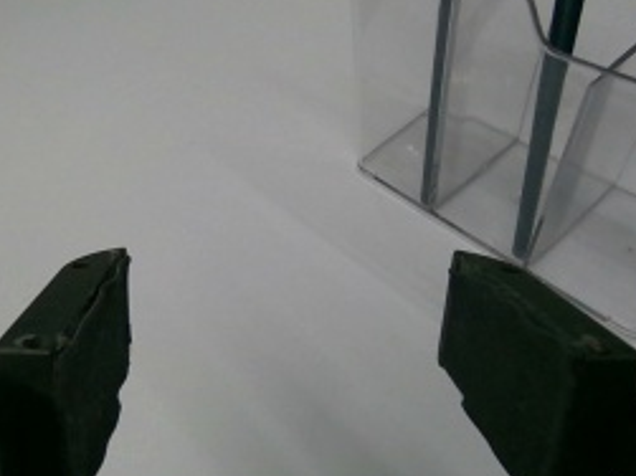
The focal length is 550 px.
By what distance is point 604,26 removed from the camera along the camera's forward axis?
0.22 m

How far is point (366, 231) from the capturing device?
0.742ft

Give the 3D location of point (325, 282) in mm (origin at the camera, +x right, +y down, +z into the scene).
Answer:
(2, 17, 211)

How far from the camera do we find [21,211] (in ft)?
0.82

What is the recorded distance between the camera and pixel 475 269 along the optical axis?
0.309 ft

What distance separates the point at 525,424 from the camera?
3.11 inches

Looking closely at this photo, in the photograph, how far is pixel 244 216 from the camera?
236 millimetres

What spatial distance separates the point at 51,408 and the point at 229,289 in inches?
5.88

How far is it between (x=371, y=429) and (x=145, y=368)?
8.1 cm

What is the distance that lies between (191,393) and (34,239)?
11.4 cm

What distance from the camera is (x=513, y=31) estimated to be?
0.15 meters

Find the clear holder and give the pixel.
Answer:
(568,155)

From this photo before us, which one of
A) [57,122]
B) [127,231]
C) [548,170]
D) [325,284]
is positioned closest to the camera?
[548,170]

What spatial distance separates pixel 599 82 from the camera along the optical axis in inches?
5.71

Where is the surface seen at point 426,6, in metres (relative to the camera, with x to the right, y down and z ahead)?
(0.031, -0.068, 0.168)

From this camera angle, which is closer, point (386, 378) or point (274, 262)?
point (386, 378)

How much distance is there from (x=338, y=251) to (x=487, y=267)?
0.13 metres

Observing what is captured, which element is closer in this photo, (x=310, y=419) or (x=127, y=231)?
(x=310, y=419)
